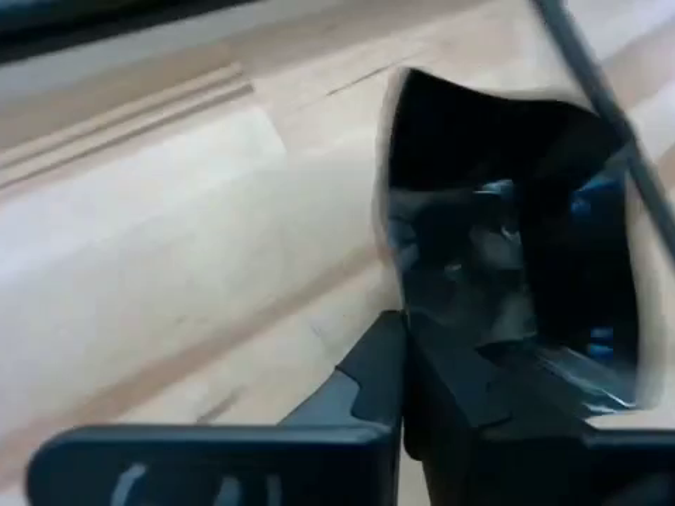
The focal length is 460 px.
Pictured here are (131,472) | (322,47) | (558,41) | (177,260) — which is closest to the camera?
(131,472)

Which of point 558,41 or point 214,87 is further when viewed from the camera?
point 558,41

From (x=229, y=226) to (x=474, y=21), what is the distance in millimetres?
132

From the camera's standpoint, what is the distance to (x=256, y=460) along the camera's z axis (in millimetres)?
35

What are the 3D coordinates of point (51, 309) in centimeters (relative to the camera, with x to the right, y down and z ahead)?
(-7.1, 1.4, 11.7)

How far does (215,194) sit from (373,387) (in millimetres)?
88

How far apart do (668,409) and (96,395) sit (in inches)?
8.25

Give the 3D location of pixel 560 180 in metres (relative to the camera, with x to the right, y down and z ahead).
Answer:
(0.069, -0.022, 0.137)

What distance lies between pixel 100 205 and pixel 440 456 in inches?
4.17

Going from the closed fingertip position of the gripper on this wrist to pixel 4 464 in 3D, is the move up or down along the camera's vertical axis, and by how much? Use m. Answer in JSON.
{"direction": "down", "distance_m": 0.029}

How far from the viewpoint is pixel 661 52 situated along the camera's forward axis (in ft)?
0.733

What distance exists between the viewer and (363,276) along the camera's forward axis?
146 mm

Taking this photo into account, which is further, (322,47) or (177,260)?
(322,47)

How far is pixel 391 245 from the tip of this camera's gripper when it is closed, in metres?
0.037

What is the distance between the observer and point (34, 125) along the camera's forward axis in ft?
0.408

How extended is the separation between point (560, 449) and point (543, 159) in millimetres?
118

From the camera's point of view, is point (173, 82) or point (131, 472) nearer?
point (131, 472)

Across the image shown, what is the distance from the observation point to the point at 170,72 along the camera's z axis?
13.9 centimetres

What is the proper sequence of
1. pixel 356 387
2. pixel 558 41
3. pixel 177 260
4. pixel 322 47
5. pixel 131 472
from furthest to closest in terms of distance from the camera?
1. pixel 558 41
2. pixel 322 47
3. pixel 177 260
4. pixel 356 387
5. pixel 131 472

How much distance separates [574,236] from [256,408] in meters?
0.107

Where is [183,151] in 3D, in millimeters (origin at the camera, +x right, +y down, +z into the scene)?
(-44, -30, 135)

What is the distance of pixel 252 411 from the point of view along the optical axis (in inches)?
5.03

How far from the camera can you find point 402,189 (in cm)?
13.8

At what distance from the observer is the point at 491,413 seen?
0.060m

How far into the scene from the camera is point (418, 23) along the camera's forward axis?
0.569 feet

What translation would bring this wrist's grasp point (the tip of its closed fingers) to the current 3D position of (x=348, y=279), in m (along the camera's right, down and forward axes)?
(-0.014, -0.012, 0.036)

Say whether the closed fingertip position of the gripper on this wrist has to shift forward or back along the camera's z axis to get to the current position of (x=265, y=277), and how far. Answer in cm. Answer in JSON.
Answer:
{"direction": "forward", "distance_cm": 2.8}
